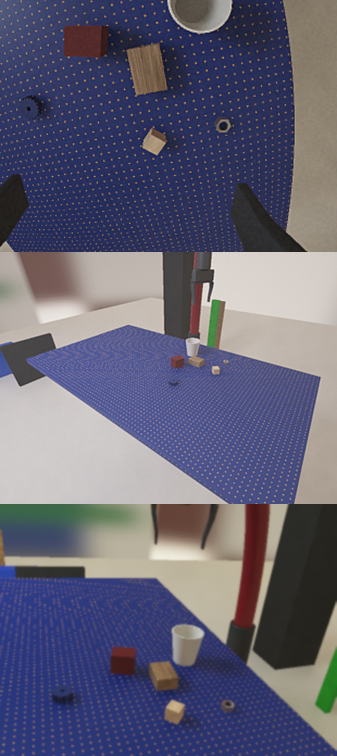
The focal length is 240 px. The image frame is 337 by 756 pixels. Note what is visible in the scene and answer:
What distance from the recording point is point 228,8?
0.281 metres

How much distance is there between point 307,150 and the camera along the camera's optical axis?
1.428 meters

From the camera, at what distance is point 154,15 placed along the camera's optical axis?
361 mm

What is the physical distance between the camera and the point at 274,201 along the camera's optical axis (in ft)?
1.730

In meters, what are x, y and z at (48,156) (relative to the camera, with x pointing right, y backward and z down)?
(-0.248, -0.453, 0.067)

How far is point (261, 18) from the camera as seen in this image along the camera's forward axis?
1.203 ft

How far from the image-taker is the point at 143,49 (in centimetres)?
35.1

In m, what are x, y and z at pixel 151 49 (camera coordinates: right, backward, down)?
(-0.025, -0.352, -0.116)

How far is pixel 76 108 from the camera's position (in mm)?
416

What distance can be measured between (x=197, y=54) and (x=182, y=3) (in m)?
0.087

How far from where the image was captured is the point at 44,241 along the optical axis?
22.06 inches

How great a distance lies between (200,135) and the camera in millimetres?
447

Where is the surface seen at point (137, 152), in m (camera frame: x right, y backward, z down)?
(-0.059, -0.456, 0.051)
